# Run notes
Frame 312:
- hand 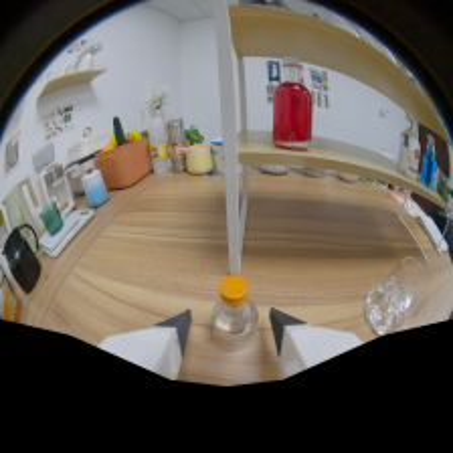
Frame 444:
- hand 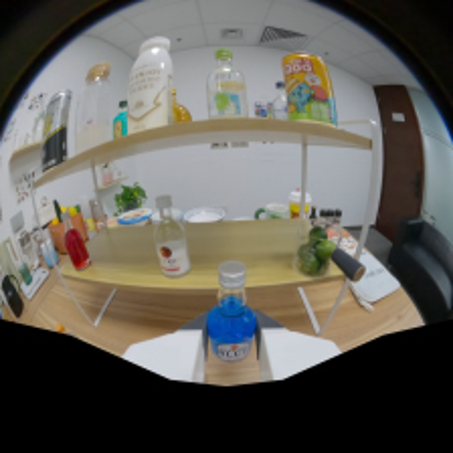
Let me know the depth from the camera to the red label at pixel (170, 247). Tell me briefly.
Estimated at 18.8 centimetres.
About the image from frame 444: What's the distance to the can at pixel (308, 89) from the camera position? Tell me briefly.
11.3 centimetres from the camera.
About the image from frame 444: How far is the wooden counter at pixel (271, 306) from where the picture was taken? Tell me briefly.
Looks like 34.4 centimetres.
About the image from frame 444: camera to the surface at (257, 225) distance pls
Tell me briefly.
Roughly 34.1 centimetres.
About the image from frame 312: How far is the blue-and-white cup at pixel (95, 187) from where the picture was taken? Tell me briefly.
Roughly 41.0 centimetres from the viewpoint.
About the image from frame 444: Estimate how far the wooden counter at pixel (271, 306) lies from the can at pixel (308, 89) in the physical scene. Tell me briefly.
About 37.9 centimetres, straight-line.
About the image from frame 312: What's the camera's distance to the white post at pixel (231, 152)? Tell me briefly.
Looks like 13.4 centimetres.
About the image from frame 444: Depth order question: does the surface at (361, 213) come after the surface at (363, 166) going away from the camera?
Yep
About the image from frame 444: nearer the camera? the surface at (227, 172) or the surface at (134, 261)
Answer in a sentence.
The surface at (134, 261) is in front.
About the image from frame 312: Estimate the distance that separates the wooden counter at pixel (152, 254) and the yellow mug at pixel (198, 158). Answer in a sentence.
That's roughly 37.0 centimetres.
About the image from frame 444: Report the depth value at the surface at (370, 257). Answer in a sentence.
It's roughly 41.7 centimetres from the lens.
